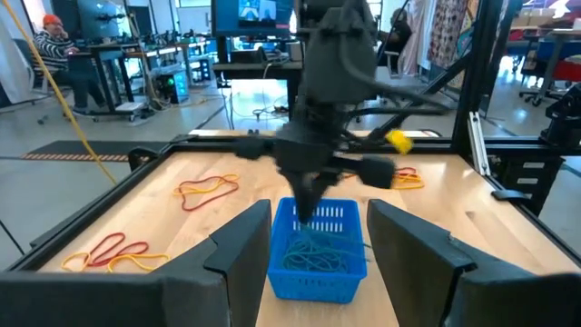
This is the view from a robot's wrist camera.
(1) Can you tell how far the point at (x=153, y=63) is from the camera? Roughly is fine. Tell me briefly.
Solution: The camera sees the point at (x=153, y=63) at a depth of 464 cm.
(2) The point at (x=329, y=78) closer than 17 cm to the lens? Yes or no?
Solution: no
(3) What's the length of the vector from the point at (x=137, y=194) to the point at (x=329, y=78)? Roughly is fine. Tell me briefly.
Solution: As the crow flies, the point at (x=137, y=194) to the point at (x=329, y=78) is 49 cm.
